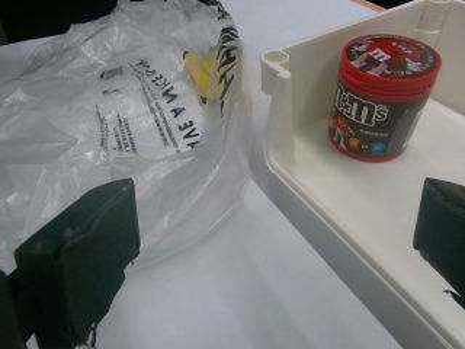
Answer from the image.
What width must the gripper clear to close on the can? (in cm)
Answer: About 5.8 centimeters
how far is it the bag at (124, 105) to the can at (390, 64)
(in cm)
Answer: About 23.5 centimeters
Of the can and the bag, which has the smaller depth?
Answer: The can
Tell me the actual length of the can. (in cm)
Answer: About 9.1 centimeters
